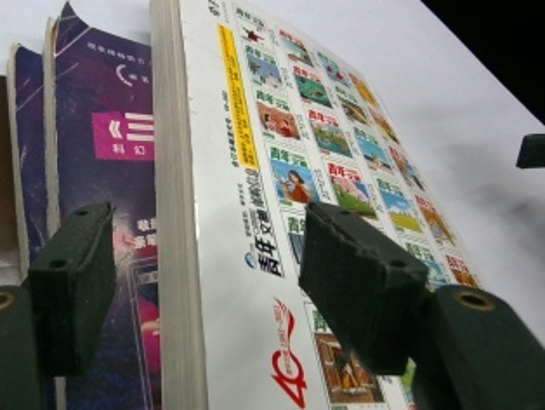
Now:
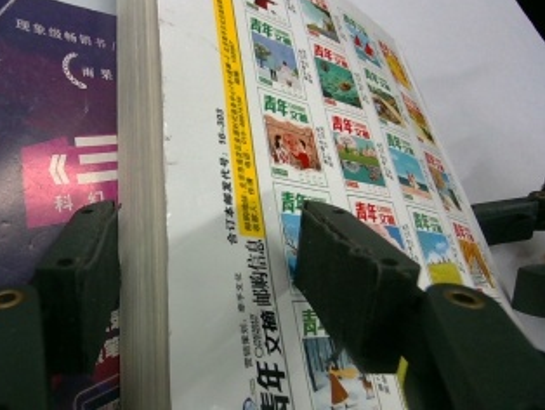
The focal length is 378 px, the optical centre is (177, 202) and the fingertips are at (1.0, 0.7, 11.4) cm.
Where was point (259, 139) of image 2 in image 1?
[253, 114]
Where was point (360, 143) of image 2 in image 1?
[331, 128]
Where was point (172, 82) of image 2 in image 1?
[192, 69]
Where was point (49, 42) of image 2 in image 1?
[107, 57]
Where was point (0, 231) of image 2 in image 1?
[80, 159]
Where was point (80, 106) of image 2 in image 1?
[128, 95]
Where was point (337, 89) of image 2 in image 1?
[312, 94]
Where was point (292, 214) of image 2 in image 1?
[278, 161]
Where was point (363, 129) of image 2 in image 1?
[333, 121]
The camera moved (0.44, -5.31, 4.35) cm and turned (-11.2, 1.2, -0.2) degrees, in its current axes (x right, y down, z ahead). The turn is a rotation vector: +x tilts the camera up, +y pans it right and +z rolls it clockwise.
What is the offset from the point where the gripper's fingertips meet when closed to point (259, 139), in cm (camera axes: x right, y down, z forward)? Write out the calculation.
Same point in image 1: (253, 114)
Lens distortion: small
With the camera's turn undone = (253, 114) rotated by (11.2, -1.2, 0.2) degrees = (250, 32)
Shift in y = 32 − 139 = -107 px
Pixels from centre = 32 − 202 = -170 px
Depth = (focal length × move down − pixels from centre × move ahead) ÷ shift = (378 × (-5.31) − (-170) × 4.35) ÷ (-107) = (-2007.18 − (-739.5)) ÷ (-107) = -1267.68 ÷ (-107) = 11.8 cm
Right of the camera = (x − centre x) × depth ÷ focal length = (259 − 177) × 11.8 ÷ 378 = 2.6 cm
Down from the camera = (y − centre y) × depth ÷ focal length = (139 − 202) × 11.8 ÷ 378 = -2.0 cm
Offset = (right, down, depth) − fingertips = (2.6, -2.0, 11.8) − (1.0, 0.7, 11.4) = (1.6, -2.7, 0.4) cm
Would closing now pinch that exact spot? no
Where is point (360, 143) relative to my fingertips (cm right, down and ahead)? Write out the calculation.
Same point in image 1: (331, 128)
Lens distortion: small
With the camera's turn undone = (331, 128) rotated by (11.2, -1.2, 0.2) degrees = (331, 49)
Shift in y = 49 − 143 = -94 px
Pixels from centre = 49 − 202 = -153 px
Depth = (focal length × move down − pixels from centre × move ahead) ÷ shift = (378 × (-5.31) − (-153) × 4.35) ÷ (-94) = (-2007.18 − (-665.55)) ÷ (-94) = -1341.63 ÷ (-94) = 14.3 cm
Right of the camera = (x − centre x) × depth ÷ focal length = (360 − 177) × 14.3 ÷ 378 = 6.9 cm
Down from the camera = (y − centre y) × depth ÷ focal length = (143 − 202) × 14.3 ÷ 378 = -2.2 cm
Offset = (right, down, depth) − fingertips = (6.9, -2.2, 14.3) − (1.0, 0.7, 11.4) = (5.9, -2.9, 2.9) cm
Would closing now pinch that exact spot? no
